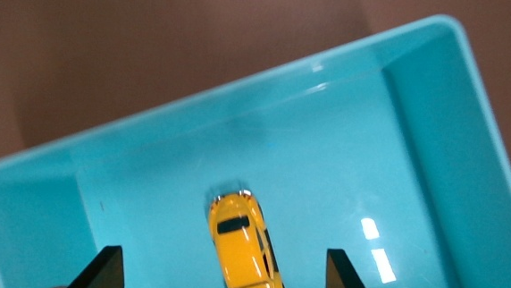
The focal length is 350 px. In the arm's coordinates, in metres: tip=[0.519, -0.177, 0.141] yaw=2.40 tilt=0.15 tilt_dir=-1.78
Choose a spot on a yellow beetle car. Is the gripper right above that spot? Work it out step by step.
Yellow beetle car: at (237, 227)
Going straight down, the gripper lands at: (247, 203)
Offset right in the picture ≈ -0.009 m
Offset up in the picture ≈ -0.017 m
Picture right, in the arm's axes = (cos(yaw), sin(yaw)) = (cos(2.40), sin(2.40)) = (-0.737, 0.675)
Picture up, in the arm's axes = (-sin(yaw), cos(yaw)) = (-0.675, -0.737)
Move = offset right × picture right + offset up × picture up = -0.009 × (-0.737, 0.675) + (-0.017) × (-0.675, -0.737) = (0.018, 0.006) m
New position = tip + move = (0.519, -0.177) + (0.018, 0.006) = (0.537, -0.171) m
Distance to move = √(0.018² + 0.006²) = 0.019 m
Lined up (within 0.02 m)? 0.019 < 0.02, so yes
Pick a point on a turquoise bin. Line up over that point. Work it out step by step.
Turquoise bin: at (364, 142)
Going straight down, the gripper lands at: (247, 203)
Offset right in the picture ≈ 0.101 m
Offset up in the picture ≈ 0.049 m
Picture right, in the arm's axes = (cos(yaw), sin(yaw)) = (cos(2.40), sin(2.40)) = (-0.737, 0.675)
Picture up, in the arm's axes = (-sin(yaw), cos(yaw)) = (-0.675, -0.737)
Move = offset right × picture right + offset up × picture up = 0.101 × (-0.737, 0.675) + 0.049 × (-0.675, -0.737) = (-0.108, 0.032) m
New position = tip + move = (0.519, -0.177) + (-0.108, 0.032) = (0.411, -0.145) m
Distance to move = √((-0.108)² + 0.032²) = 0.113 m
Lined up before moving (within 0.02 m)? 0.113 ≥ 0.02, so no
